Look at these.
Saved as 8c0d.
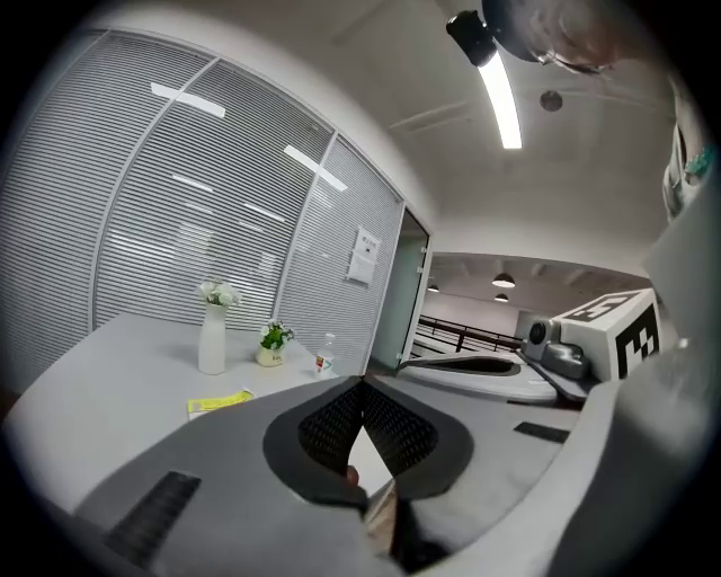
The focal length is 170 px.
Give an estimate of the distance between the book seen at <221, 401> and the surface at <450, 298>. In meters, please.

~5.76 m

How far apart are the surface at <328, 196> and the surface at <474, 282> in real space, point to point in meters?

~4.84 m

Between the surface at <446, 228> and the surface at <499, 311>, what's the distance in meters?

~3.52 m

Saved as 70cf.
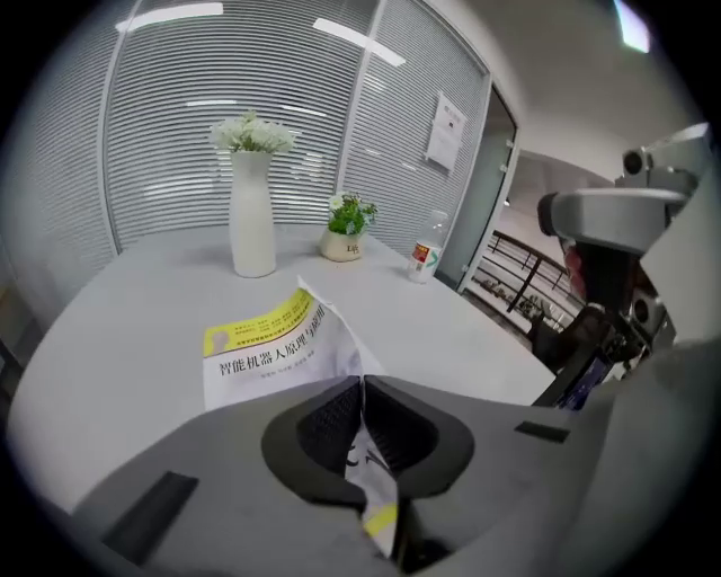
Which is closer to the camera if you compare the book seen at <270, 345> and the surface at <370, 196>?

The book seen at <270, 345>

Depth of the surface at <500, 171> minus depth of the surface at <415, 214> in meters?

~0.38 m

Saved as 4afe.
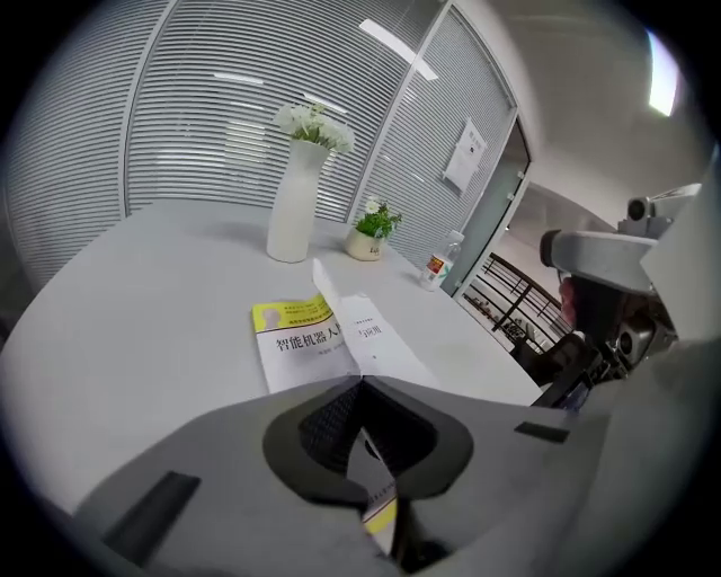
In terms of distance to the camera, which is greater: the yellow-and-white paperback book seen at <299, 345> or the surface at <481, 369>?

The surface at <481, 369>

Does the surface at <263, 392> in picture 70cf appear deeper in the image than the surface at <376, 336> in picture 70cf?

No

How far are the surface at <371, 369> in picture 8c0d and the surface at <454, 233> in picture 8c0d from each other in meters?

~2.71 m

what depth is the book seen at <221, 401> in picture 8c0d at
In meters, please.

~0.32 m

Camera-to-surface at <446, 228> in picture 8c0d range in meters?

~2.61 m

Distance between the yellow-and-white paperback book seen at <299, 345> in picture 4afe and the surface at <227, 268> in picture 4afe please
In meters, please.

~0.21 m

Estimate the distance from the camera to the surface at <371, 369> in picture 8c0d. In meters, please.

~2.82 m

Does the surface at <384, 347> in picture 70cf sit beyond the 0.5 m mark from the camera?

No

